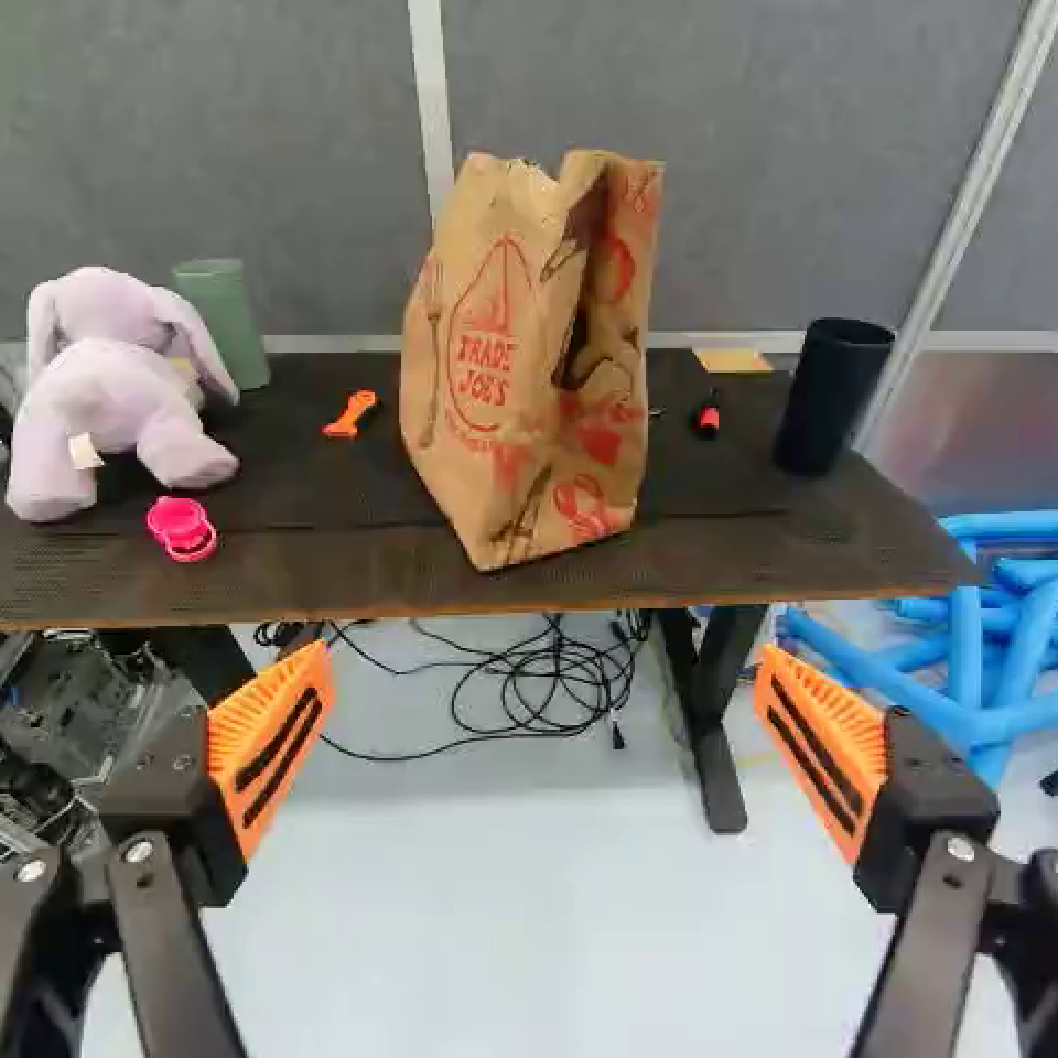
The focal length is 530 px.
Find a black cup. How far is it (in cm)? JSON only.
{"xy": [834, 395], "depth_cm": 58.1}
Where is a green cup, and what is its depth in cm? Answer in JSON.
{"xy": [223, 318], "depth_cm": 73.2}
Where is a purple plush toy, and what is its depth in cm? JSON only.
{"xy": [115, 395], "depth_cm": 54.4}
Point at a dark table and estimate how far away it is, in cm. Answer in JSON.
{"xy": [336, 532], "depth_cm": 56.7}
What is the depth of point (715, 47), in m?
0.754
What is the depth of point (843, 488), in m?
0.643
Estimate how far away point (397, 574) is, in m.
0.519
